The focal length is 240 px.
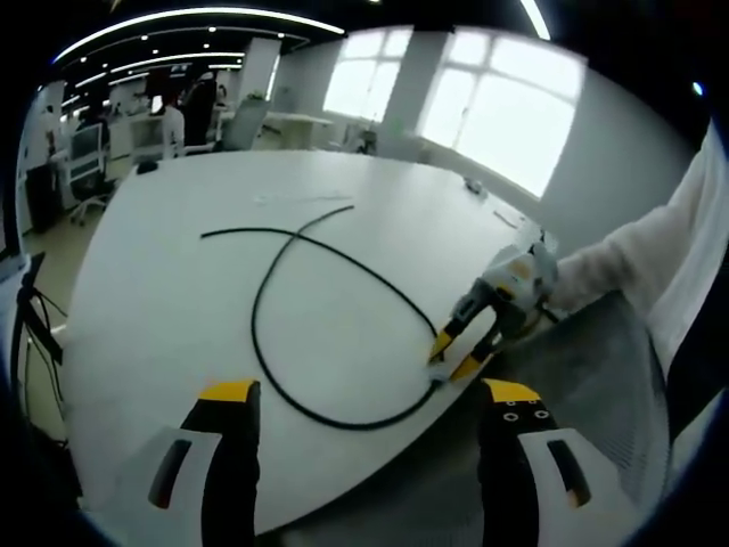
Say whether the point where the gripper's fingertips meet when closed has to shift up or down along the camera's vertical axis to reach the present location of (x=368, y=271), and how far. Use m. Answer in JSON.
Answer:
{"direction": "up", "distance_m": 0.066}

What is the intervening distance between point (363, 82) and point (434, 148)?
1708 mm

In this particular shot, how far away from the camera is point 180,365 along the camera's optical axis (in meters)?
0.204

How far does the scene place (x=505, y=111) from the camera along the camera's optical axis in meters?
1.705

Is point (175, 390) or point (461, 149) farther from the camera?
point (461, 149)

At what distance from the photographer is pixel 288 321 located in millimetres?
309

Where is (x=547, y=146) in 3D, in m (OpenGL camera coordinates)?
(1.683, 1.208, -1.543)

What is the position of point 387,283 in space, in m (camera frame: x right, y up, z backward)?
(0.036, -0.014, -0.430)

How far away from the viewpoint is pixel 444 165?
245.7cm

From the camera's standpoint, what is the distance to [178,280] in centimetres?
29.2

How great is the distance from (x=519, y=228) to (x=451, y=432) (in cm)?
125.7

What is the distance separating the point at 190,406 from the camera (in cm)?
17.6

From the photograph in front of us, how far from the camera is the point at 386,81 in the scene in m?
2.546

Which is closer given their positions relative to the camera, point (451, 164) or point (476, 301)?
point (476, 301)

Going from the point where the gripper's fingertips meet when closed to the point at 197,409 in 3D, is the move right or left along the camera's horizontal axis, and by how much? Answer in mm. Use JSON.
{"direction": "left", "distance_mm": 71}

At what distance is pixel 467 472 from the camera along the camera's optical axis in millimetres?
175

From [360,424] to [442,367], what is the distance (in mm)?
137

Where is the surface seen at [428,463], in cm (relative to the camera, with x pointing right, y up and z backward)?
(6.8, -20.6, -20.0)

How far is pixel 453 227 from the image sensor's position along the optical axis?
0.776 m

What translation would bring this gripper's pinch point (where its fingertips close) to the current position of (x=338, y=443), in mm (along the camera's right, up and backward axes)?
(-33, -115, -88)

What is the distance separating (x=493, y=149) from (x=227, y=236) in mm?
2517

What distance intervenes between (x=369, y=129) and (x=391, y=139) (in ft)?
6.414

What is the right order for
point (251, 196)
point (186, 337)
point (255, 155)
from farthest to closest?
point (255, 155) → point (251, 196) → point (186, 337)

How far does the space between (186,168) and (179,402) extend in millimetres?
839

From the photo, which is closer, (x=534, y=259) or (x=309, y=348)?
(x=534, y=259)

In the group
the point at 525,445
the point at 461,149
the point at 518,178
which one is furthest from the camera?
the point at 461,149

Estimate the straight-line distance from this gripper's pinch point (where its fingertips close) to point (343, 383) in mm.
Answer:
165
